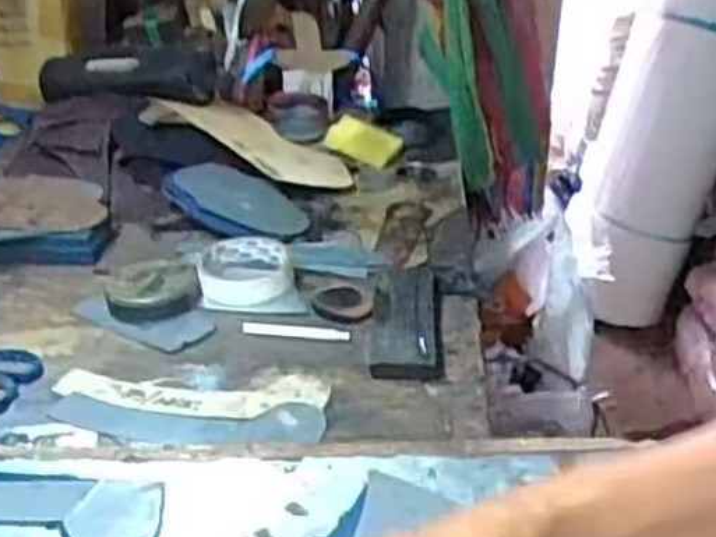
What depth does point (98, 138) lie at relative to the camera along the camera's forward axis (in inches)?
42.94

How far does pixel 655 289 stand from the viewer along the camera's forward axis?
7.569 ft

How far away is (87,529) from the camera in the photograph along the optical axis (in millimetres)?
604

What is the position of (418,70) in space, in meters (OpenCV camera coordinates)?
(0.081, -0.266, 1.320)

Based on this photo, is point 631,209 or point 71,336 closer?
point 71,336

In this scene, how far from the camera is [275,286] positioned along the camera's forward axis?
0.865 meters

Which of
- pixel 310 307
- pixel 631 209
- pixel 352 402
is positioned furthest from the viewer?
pixel 631 209

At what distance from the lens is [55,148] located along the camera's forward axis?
3.558 feet

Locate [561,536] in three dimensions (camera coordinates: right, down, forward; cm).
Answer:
(7.3, 9.6, 35.1)

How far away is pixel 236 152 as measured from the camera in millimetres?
1104

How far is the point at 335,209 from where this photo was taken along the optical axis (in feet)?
3.492

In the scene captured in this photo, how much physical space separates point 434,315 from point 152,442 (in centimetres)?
26.6

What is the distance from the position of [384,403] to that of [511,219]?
0.578 metres

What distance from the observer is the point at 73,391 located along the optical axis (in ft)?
2.509

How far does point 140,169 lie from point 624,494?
842 millimetres

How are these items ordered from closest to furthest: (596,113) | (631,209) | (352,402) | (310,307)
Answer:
(352,402)
(310,307)
(631,209)
(596,113)

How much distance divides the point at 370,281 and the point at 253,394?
0.620 ft

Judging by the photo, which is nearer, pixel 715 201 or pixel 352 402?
pixel 352 402

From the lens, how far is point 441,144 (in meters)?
1.243

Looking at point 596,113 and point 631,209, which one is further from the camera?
point 596,113

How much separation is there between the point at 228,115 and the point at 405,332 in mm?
460

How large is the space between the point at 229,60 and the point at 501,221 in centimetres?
39.8

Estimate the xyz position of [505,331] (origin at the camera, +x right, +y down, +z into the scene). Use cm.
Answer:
(20.0, 8.5, 132.3)
